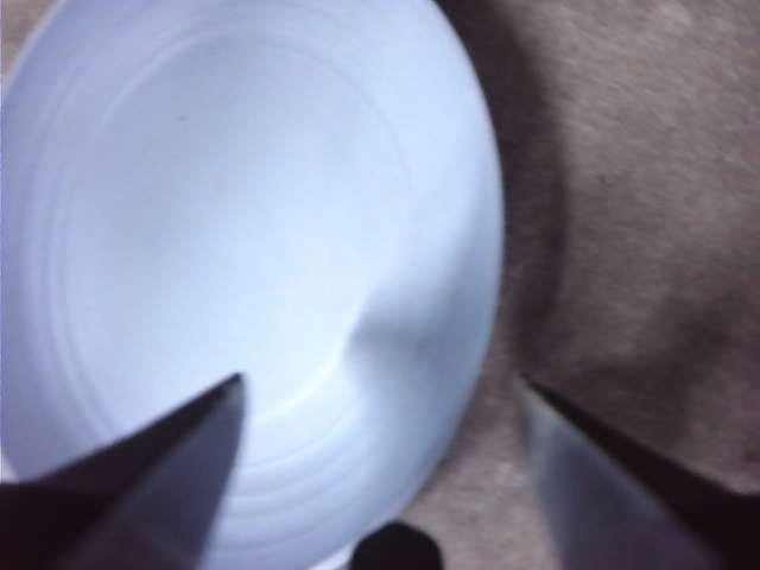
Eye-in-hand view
does the gripper need to shift left to line up with the blue plate at pixel [239, 238]
Yes or no? -> yes
How much reach is still needed along the approach axis to get level with the blue plate at pixel [239, 238]? Use mm. Roughly is fine. Reply in plain English. -> The approach-axis offset between the TCP and the blue plate at pixel [239, 238] is 50 millimeters.
In the wrist camera's image, what's the vertical gap between the blue plate at pixel [239, 238] and the gripper's pointing direction? Use mm. Roughly is fine. Reply in plain English. -> The up/down offset of the blue plate at pixel [239, 238] from the tool axis, in the end effector's frame, is 24 millimeters up.
